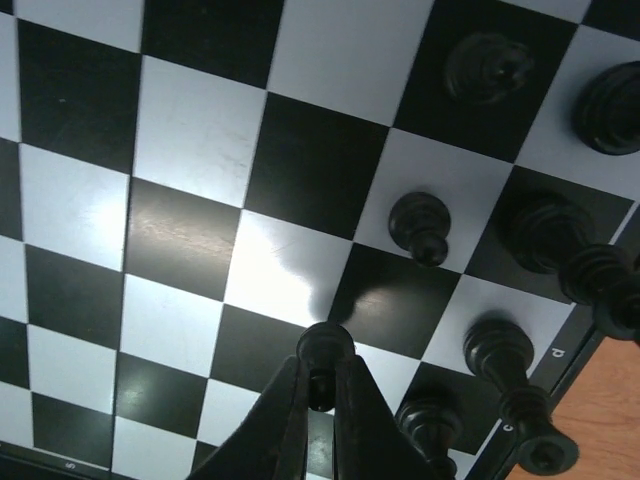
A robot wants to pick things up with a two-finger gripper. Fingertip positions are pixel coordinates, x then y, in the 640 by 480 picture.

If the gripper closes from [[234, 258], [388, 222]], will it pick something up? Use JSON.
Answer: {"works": false, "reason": "finger_hits_object"}

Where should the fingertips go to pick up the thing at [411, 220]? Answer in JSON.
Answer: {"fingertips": [[403, 163], [434, 280]]}

